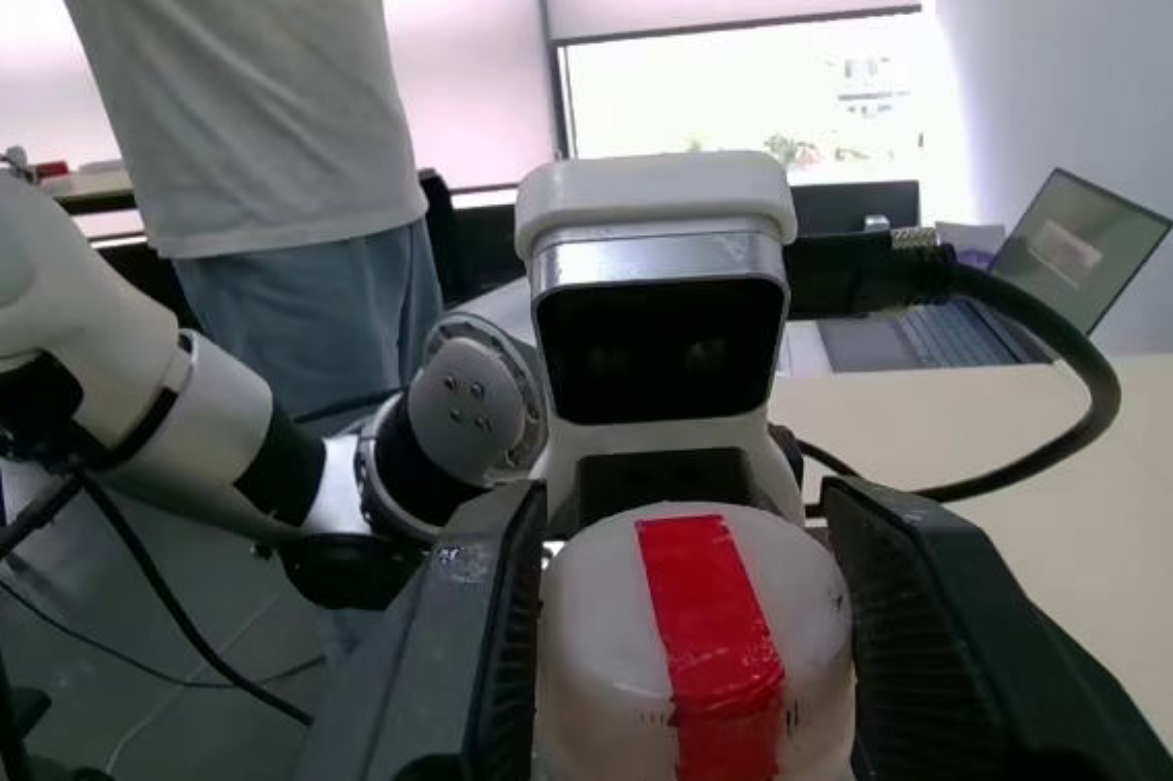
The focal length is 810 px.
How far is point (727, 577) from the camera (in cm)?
9.1
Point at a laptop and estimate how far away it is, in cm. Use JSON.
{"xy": [1068, 242], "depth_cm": 107.6}
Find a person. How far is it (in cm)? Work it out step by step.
Position in the image: (263, 116)
Edges: (135, 185), (402, 105)
Size in the image = √((402 − 135)² + (185 − 105)²) = 279 px
Physical size ≈ 32.8 cm
Depth = focal length × physical size / size in the image = 810 × 32.8 / 279 = 95.2 cm
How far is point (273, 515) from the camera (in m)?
0.341
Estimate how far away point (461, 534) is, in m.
0.082
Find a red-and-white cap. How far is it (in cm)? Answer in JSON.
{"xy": [692, 697], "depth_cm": 7.9}
